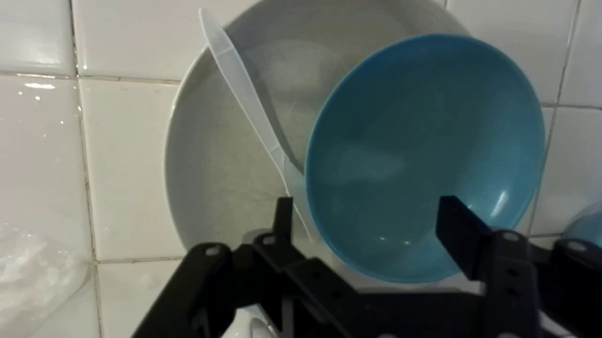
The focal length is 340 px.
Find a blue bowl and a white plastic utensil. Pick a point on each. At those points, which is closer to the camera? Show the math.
Blue bowl: pixel (427, 134), depth ~ 23.3 cm
White plastic utensil: pixel (226, 57), depth ~ 17.4 cm
Compare the depths: 17.4 < 23.3
Closer to the camera: white plastic utensil
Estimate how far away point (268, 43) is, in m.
0.19
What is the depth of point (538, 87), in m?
0.26
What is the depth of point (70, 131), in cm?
19.5
